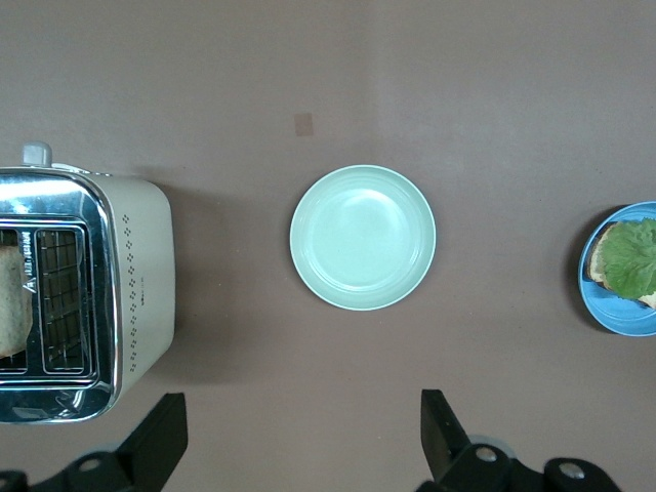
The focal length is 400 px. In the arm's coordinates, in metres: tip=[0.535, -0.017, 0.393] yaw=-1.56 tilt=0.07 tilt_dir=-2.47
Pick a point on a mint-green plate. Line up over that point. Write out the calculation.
Mint-green plate: at (363, 238)
Going straight down, the gripper lands at: (312, 256)
Gap right in the picture: about 0.072 m
Gap up in the picture: about 0.022 m
Picture right, in the arm's axes = (cos(yaw), sin(yaw)) = (cos(-1.56), sin(-1.56)) = (0.011, -1.000)
Picture up, in the arm's axes = (-sin(yaw), cos(yaw)) = (1.000, 0.011)
Move = gap right * picture right + gap up * picture up = 0.072 * (0.011, -1.000) + 0.022 * (1.000, 0.011) = (0.023, -0.072) m
Goal = tip + move = (0.535, -0.017) + (0.023, -0.072) = (0.558, -0.089) m
Distance to move = sqrt(0.023^2 + (-0.072)^2) = 0.076 m
Lined up before moving (within 0.02 m)? 0.076 >= 0.02, so no
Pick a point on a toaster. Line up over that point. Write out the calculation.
Toaster: at (87, 265)
Going straight down, the gripper lands at: (312, 256)
Gap right in the picture: about -0.208 m
Gap up in the picture: about 0.024 m, after correcting for the viewing angle (in raw pixels, the point is below the landing spot)
Picture right, in the arm's axes = (cos(yaw), sin(yaw)) = (cos(-1.56), sin(-1.56)) = (0.011, -1.000)
Picture up, in the arm's axes = (-sin(yaw), cos(yaw)) = (1.000, 0.011)
Move = gap right * picture right + gap up * picture up = -0.208 * (0.011, -1.000) + 0.024 * (1.000, 0.011) = (0.022, 0.208) m
Goal = tip + move = (0.535, -0.017) + (0.022, 0.208) = (0.557, 0.191) m
Distance to move = sqrt(0.022^2 + 0.208^2) = 0.209 m
Lined up before moving (within 0.02 m)? 0.209 >= 0.02, so no
